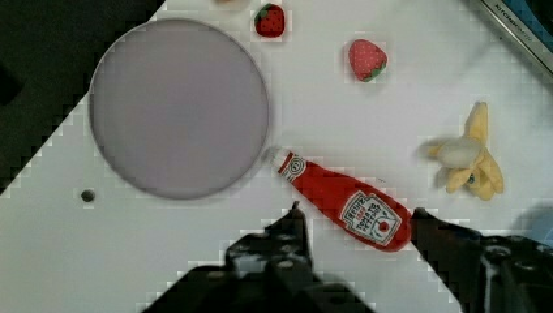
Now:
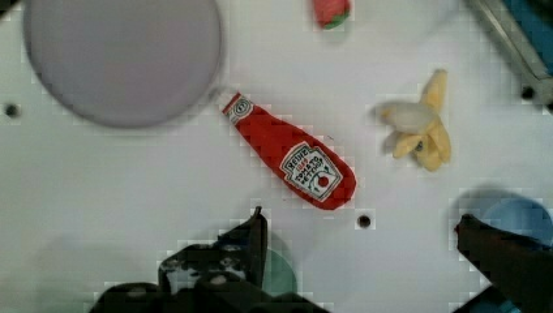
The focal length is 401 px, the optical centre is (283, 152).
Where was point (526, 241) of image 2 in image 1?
on the gripper
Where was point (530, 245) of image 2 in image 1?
on the gripper
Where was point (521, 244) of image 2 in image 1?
on the gripper
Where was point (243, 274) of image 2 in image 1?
on the gripper
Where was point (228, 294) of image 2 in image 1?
on the gripper
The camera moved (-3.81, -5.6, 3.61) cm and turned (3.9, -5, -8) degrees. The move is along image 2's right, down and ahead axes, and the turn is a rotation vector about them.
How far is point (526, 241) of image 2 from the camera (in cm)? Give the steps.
Match in image 1: it moves with the camera, so can't triangulate
Depth by eye: about 13.2 cm
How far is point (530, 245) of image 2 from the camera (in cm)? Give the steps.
Match in image 1: it moves with the camera, so can't triangulate
Depth by eye: about 12.9 cm
